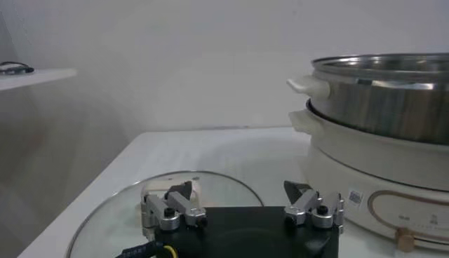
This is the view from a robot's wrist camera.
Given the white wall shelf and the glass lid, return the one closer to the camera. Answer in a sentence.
Between the white wall shelf and the glass lid, the one closer to the camera is the glass lid.
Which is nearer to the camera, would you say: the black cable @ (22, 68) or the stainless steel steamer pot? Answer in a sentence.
From the camera's viewpoint, the closer of the black cable @ (22, 68) and the stainless steel steamer pot is the stainless steel steamer pot.
